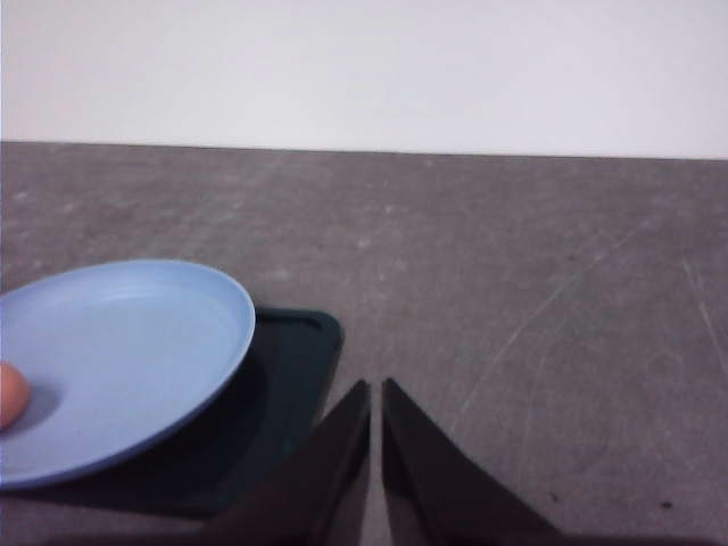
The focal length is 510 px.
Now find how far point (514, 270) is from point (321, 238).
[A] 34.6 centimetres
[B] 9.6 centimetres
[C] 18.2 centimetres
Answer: [C] 18.2 centimetres
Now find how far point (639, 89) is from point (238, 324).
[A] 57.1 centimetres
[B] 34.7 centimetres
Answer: [A] 57.1 centimetres
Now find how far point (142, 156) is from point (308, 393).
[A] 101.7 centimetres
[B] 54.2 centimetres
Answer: [B] 54.2 centimetres
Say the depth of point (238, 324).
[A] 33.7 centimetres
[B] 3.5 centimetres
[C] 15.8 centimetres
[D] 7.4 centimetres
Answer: [A] 33.7 centimetres
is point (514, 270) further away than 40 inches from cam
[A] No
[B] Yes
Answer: [A] No
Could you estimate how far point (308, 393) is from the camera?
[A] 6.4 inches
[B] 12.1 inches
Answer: [B] 12.1 inches
